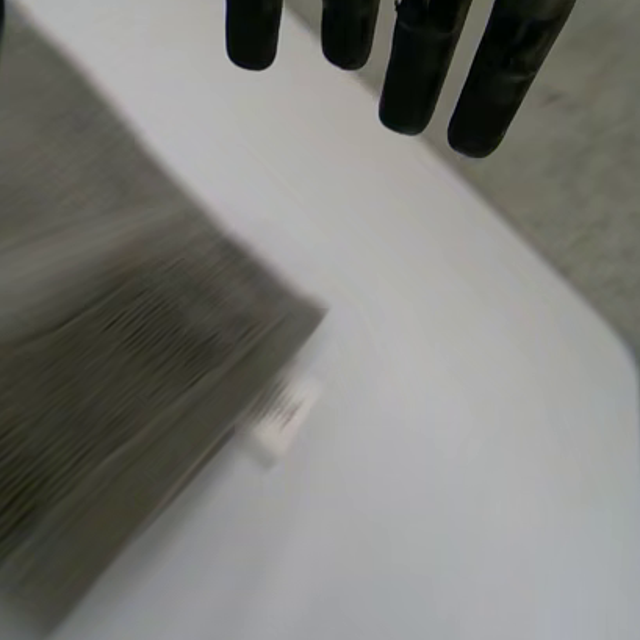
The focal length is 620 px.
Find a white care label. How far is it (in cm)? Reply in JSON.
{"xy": [274, 420], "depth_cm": 29.4}
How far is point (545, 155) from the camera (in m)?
0.568
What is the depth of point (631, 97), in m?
0.518
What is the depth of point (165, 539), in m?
0.230
